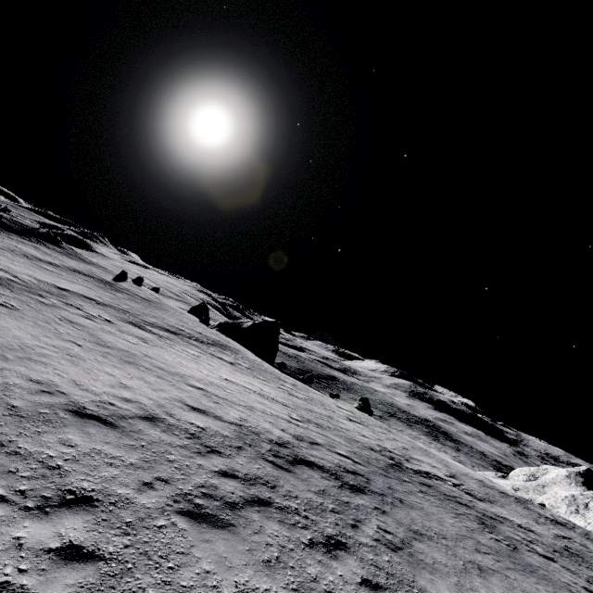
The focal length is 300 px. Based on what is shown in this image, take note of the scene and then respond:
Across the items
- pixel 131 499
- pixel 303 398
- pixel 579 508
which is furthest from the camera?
pixel 579 508

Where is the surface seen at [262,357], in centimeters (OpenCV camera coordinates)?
(-506, 908, 4434)

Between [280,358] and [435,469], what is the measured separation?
204 ft

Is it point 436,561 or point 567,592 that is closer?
point 436,561

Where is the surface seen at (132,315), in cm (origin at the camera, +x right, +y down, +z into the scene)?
(-1348, 156, 2430)

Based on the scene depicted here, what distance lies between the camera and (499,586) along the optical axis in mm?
8844

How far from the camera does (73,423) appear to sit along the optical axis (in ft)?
23.3

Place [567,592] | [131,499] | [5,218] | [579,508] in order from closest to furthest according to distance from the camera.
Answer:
[131,499], [567,592], [579,508], [5,218]

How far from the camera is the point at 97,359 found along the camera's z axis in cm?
1179

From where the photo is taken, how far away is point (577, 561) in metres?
14.1

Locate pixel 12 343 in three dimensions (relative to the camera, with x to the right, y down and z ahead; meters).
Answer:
(-9.33, 1.54, 9.74)

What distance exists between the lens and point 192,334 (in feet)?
94.4

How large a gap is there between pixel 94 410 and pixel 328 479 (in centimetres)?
794

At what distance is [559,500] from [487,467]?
40516 millimetres

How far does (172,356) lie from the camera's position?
17.6 m

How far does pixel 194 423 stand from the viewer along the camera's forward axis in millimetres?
10078

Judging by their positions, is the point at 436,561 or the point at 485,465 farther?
the point at 485,465

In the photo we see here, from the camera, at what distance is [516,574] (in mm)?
10047

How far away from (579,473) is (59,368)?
50205 millimetres

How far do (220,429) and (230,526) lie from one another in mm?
4640

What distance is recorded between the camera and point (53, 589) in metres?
3.71

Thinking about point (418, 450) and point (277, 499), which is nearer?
point (277, 499)

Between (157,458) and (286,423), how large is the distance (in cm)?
841
